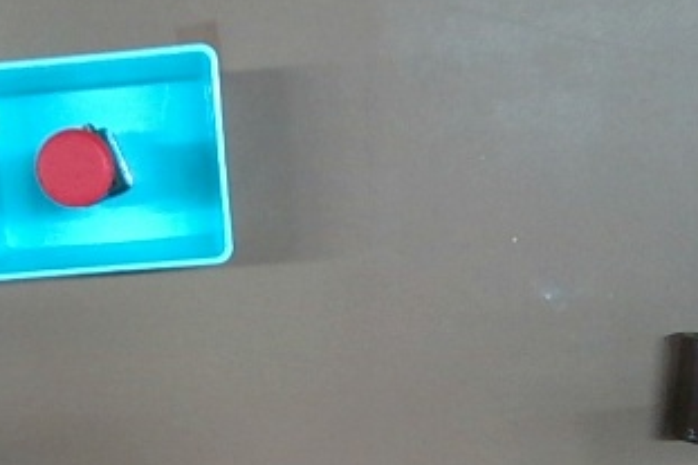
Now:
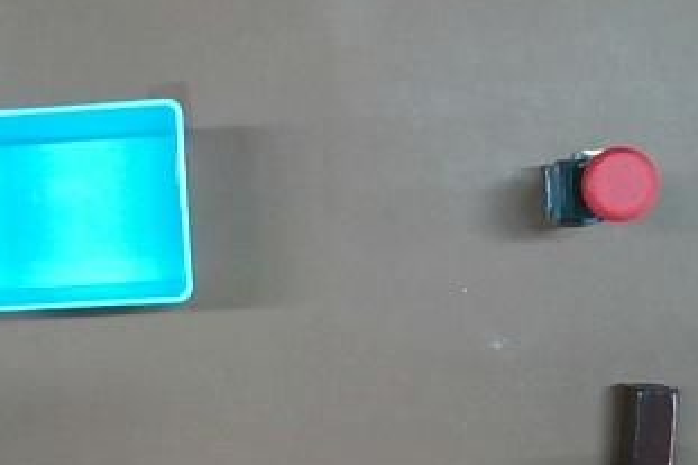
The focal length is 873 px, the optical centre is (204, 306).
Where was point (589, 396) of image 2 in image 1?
[644, 347]
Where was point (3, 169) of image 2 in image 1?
[22, 120]
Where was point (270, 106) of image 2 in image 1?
[307, 46]
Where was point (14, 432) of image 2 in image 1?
[45, 397]
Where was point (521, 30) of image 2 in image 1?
out of view
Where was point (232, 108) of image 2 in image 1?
[266, 49]
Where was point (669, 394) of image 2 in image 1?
out of view
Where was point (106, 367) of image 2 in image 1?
[139, 328]
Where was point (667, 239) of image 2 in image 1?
out of view
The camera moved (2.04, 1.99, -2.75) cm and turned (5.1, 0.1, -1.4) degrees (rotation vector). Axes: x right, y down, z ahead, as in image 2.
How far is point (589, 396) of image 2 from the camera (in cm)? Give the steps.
Match in image 1: (644, 347)
Lens distortion: small
Corrected for the turn = (644, 347) rotated by (-5.1, -0.1, 1.4) degrees = (644, 436)
Parallax in x = 644 - 589 = 55 px
Pixels from centre = 644 - 204 = 440 px
Depth = (focal length * move right - pixels from centre * move ahead) / parallax = (873 * 2.04 - 440 * (-2.75)) / 55 = (1780.92 - (-1210)) / 55 = 2990.92 / 55 = 54.4 cm
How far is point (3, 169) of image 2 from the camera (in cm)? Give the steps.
Match in image 1: (22, 120)
Lens distortion: small
Corrected for the turn = (22, 120) rotated by (-5.1, -0.1, 1.4) degrees = (27, 196)
Parallax in y = 196 - 169 = 27 px
Pixels from centre = 196 - 306 = -110 px
Depth = (focal length * move down - pixels from centre * move ahead) / parallax = (873 * 1.99 - (-110) * (-2.75)) / 27 = (1737.27 - 302.5) / 27 = 1434.77 / 27 = 53.1 cm
